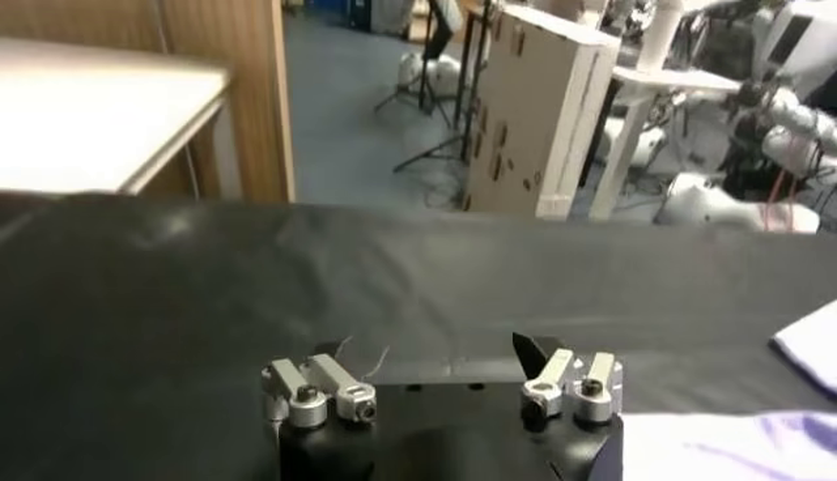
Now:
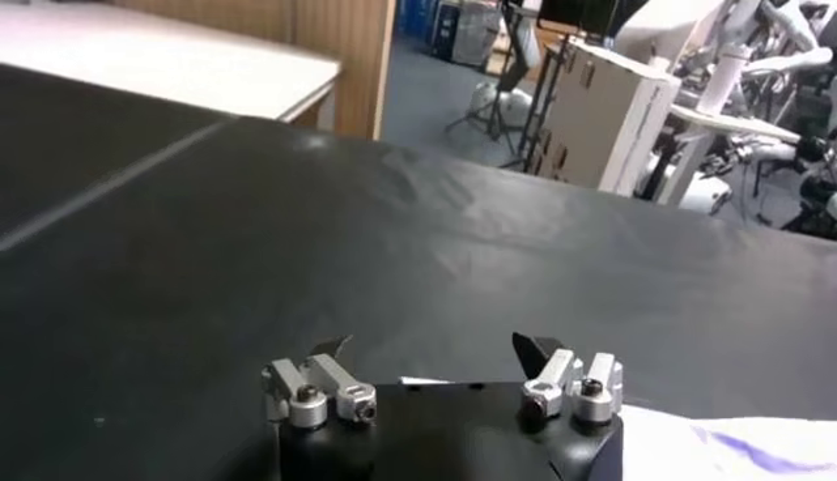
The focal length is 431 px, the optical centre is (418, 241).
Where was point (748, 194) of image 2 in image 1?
[679, 133]
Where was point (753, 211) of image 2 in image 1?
[686, 150]
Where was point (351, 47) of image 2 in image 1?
[238, 48]
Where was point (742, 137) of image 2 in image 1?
[678, 88]
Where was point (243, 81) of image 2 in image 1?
[85, 124]
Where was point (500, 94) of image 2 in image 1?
[427, 64]
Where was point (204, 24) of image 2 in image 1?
[46, 34]
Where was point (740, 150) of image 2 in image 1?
[675, 99]
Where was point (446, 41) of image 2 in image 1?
[363, 10]
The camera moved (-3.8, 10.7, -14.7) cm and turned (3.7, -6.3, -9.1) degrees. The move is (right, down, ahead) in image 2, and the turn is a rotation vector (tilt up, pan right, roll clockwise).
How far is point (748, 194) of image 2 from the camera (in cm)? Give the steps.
Same point in image 1: (679, 133)
Lens distortion: small
Corrected for the turn = (679, 133) rotated by (-3.7, 6.3, 9.1) degrees = (758, 204)
Disparity in x = 758 - 748 = 10 px
Pixels from centre = 758 - 418 = 340 px
Depth = (focal length * move right - pixels from centre * move ahead) / disparity = (431 * (-3.8) - 340 * (-14.7)) / 10 = (-1637.8 - (-4998)) / 10 = 3360.2 / 10 = 336.0 cm
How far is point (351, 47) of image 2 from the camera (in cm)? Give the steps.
Same point in image 1: (238, 48)
Lens distortion: small
Corrected for the turn = (238, 48) rotated by (-3.7, 6.3, 9.1) degrees = (323, 66)
Disparity in x = 323 - 351 = -28 px
Pixels from centre = 323 - 418 = -95 px
Depth = (focal length * move right - pixels from centre * move ahead) / disparity = (431 * (-3.8) - (-95) * (-14.7)) / (-28) = (-1637.8 - 1396.5) / (-28) = -3034.3 / (-28) = 108.4 cm
